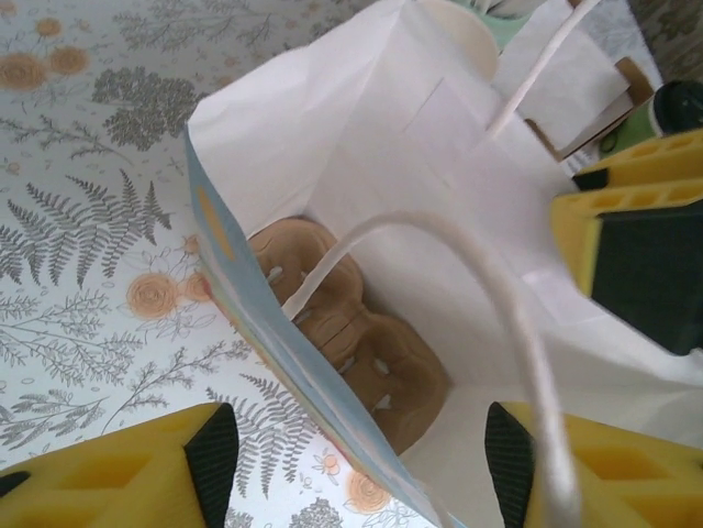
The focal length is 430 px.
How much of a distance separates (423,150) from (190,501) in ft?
0.630

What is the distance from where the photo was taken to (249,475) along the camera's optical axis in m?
0.351

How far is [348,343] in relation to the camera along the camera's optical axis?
0.367 metres

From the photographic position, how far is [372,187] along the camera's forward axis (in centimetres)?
27.8

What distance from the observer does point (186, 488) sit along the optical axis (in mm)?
69

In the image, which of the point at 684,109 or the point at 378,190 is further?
the point at 684,109

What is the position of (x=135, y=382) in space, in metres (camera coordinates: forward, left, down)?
(0.346, 0.179, 0.096)

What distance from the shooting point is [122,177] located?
1.263ft

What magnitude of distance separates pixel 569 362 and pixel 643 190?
11.5cm

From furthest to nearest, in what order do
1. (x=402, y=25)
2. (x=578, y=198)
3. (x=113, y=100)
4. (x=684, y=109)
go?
(x=684, y=109) → (x=113, y=100) → (x=402, y=25) → (x=578, y=198)

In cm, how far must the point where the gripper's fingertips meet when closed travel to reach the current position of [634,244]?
10.8

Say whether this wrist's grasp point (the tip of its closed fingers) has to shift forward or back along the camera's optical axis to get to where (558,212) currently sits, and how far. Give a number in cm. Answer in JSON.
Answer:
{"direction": "forward", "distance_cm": 7.3}

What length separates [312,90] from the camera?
18.0cm

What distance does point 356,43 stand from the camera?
0.176m

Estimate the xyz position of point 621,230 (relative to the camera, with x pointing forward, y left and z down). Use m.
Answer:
(0.139, -0.087, -0.011)

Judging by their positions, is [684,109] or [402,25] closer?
[402,25]

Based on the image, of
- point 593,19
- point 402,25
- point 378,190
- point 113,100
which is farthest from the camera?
point 593,19

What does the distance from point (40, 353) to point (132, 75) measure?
10.56 inches

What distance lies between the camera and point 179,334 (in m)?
0.365

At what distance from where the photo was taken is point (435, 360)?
0.371m

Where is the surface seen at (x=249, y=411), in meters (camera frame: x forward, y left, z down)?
(0.364, 0.090, 0.126)

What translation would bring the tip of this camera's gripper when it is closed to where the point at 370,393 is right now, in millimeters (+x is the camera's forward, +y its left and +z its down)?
(286, -12, 80)

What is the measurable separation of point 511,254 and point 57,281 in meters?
0.350

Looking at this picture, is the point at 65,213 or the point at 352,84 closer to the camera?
the point at 352,84

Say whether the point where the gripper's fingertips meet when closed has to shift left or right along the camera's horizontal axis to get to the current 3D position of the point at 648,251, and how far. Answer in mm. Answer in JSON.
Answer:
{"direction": "right", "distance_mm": 92}

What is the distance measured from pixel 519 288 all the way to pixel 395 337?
158 millimetres

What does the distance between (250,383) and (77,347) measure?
14.1 centimetres
